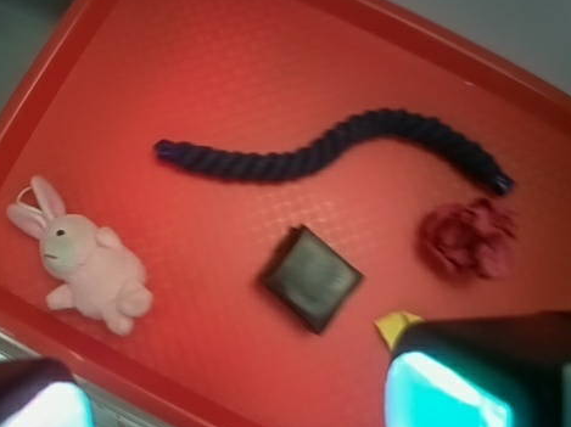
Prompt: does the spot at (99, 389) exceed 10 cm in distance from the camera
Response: yes

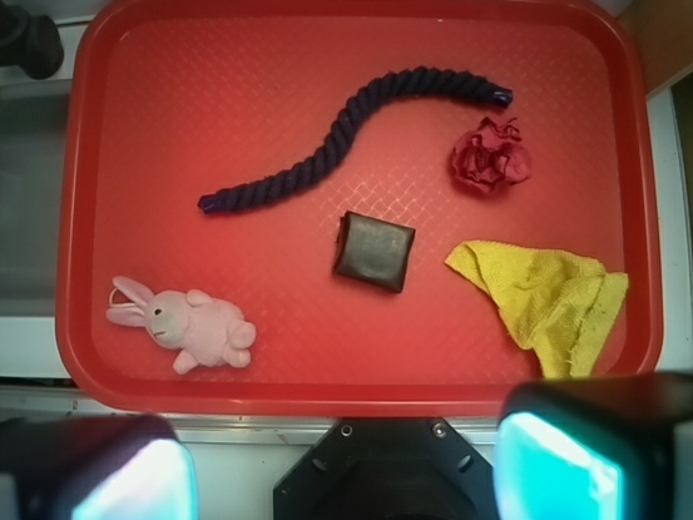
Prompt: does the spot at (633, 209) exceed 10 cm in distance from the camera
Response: yes

